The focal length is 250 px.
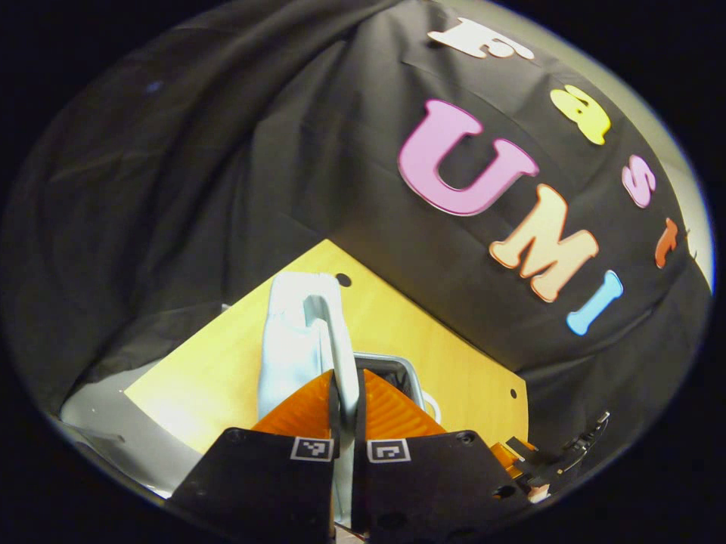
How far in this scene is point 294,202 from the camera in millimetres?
752

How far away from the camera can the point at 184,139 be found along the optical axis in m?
0.362

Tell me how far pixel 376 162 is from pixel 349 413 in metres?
0.635

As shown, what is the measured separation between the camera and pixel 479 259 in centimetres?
62.1

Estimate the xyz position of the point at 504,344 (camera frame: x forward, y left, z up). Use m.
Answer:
(0.749, -0.528, -0.302)

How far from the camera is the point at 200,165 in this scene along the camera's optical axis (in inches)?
18.97

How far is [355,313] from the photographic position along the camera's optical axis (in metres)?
0.624

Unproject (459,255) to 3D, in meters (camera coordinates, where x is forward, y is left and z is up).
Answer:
(0.638, -0.270, 0.055)

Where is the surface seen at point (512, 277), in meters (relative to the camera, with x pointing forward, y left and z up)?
(0.607, -0.434, -0.016)

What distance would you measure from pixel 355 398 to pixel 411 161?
60.1cm

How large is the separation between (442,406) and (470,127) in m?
0.795

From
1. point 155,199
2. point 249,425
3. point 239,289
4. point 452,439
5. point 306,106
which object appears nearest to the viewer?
point 452,439

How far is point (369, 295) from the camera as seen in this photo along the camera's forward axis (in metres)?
0.710

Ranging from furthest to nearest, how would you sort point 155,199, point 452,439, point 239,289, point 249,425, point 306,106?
1. point 239,289
2. point 306,106
3. point 155,199
4. point 249,425
5. point 452,439

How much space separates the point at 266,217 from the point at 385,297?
1.694 ft

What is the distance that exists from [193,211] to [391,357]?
733 millimetres

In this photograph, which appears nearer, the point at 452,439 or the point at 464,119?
the point at 452,439

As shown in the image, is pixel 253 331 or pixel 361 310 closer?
pixel 253 331

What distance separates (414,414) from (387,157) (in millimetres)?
629

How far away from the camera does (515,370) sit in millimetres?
799

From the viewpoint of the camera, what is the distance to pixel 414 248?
2.252 feet

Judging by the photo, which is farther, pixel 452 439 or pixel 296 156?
pixel 296 156

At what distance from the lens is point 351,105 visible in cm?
50.4
